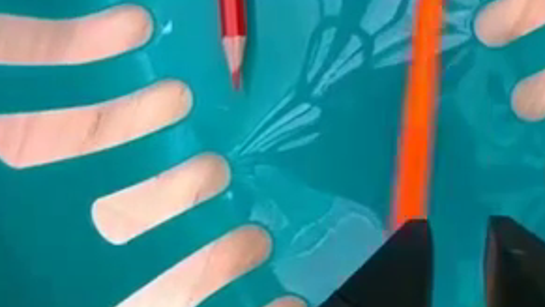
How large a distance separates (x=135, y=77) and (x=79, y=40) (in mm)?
18

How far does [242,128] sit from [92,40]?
0.163 feet

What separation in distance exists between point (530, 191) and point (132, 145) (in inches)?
4.77

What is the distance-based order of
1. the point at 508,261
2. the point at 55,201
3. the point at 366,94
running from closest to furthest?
the point at 508,261
the point at 55,201
the point at 366,94

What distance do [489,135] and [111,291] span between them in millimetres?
114

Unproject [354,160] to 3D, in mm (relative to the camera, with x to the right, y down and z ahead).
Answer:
(26, 2, 187)

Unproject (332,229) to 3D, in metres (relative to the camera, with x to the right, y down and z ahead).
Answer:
(0.019, 0.024, 0.190)

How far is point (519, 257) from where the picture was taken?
81 mm

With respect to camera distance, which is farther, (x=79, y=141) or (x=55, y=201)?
(x=79, y=141)

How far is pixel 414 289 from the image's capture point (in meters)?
0.074

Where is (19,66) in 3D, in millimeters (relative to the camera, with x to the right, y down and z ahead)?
(-58, -21, 159)

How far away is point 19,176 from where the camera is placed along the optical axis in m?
0.144

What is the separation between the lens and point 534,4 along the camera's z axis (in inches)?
6.89

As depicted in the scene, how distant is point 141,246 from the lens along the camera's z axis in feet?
0.561

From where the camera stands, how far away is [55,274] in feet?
0.464

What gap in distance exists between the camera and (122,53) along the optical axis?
193 millimetres

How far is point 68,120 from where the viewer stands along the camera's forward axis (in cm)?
19.4

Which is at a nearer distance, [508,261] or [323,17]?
[508,261]

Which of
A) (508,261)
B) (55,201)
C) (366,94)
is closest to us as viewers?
(508,261)

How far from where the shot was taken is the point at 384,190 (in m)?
0.186

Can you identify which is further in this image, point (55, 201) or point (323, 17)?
point (323, 17)

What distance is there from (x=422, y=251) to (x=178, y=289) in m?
0.126

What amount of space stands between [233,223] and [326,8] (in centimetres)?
7.2
